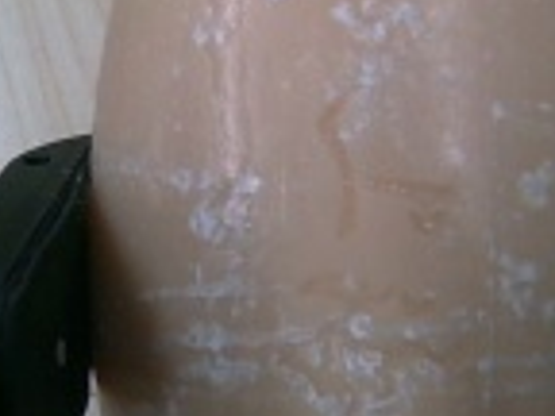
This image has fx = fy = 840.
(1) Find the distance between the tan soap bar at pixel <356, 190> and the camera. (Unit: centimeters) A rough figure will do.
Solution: Its depth is about 7 centimeters.
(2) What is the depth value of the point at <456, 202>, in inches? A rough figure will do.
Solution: Close to 3 inches.
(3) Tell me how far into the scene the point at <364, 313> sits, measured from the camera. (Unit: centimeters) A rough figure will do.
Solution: Its depth is about 7 centimeters.
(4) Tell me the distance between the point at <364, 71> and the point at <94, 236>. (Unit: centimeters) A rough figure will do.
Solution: My estimate is 3 centimeters.
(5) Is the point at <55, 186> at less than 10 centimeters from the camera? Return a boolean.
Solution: True
